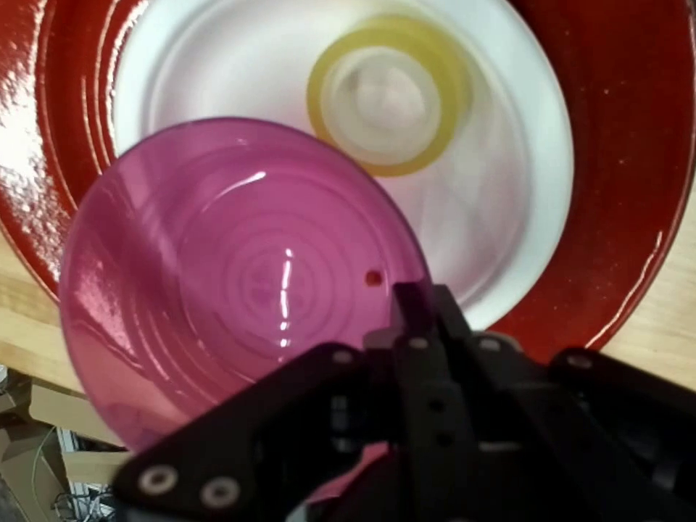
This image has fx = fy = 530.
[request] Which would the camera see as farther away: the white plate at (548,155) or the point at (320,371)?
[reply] The white plate at (548,155).
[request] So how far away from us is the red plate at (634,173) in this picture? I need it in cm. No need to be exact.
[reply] About 16 centimeters.
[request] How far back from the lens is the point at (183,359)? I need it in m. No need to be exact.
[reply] About 0.19 meters.
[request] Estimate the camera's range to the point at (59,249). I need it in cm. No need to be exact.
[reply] About 22 centimeters.
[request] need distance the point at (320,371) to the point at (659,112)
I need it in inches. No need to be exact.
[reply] About 5 inches.
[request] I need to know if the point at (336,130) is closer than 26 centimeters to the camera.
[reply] Yes.
